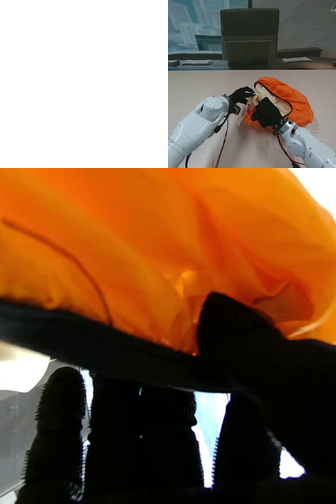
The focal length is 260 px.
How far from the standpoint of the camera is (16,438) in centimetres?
52.6

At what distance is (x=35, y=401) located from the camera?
557 millimetres

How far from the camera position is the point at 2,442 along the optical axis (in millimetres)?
509

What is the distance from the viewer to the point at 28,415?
0.545 m

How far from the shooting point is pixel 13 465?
0.520 m
